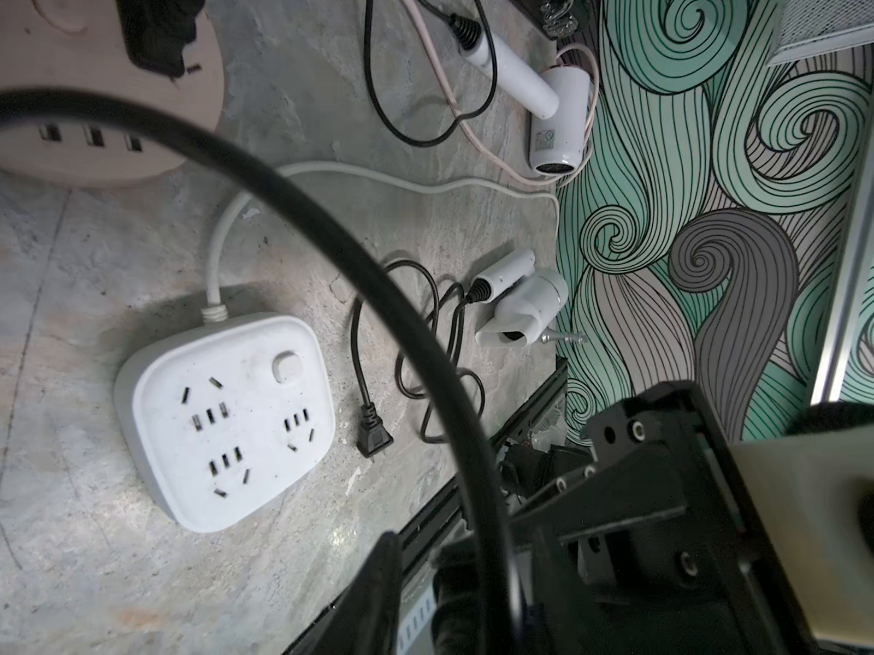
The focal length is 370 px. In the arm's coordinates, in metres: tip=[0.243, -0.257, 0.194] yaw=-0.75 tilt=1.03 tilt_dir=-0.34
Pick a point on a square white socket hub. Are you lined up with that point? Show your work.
Square white socket hub: pixel (223, 394)
Going straight down, the gripper lands at: (197, 422)
Gap right in the picture ≈ 0.012 m
Gap up in the picture ≈ 0.010 m
Picture right, in the arm's axes = (cos(yaw), sin(yaw)) = (cos(-0.75), sin(-0.75)) = (0.732, -0.682)
Picture up, in the arm's axes = (-sin(yaw), cos(yaw)) = (0.682, 0.732)
Move = gap right · picture right + gap up · picture up = 0.012 · (0.732, -0.682) + 0.010 · (0.682, 0.732) = (0.016, -0.001) m
Target = tip + move = (0.243, -0.257) + (0.016, -0.001) = (0.259, -0.258) m
Length of the move = √(0.016² + (-0.001)²) = 0.016 m
Lined up (within 0.02 m)? 0.016 < 0.02, so yes
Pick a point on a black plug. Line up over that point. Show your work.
Black plug: pixel (376, 438)
Going straight down, the gripper lands at: (197, 422)
Gap right in the picture ≈ 0.129 m
Gap up in the picture ≈ -0.053 m
Picture right, in the arm's axes = (cos(yaw), sin(yaw)) = (cos(-0.75), sin(-0.75)) = (0.732, -0.682)
Picture up, in the arm's axes = (-sin(yaw), cos(yaw)) = (0.682, 0.732)
Move = gap right · picture right + gap up · picture up = 0.129 · (0.732, -0.682) + (-0.053) · (0.682, 0.732) = (0.058, -0.127) m
Target = tip + move = (0.243, -0.257) + (0.058, -0.127) = (0.301, -0.384) m
Length of the move = √(0.058² + (-0.127)²) = 0.140 m
Lined up before the move (within 0.02 m)? 0.140 ≥ 0.02, so no
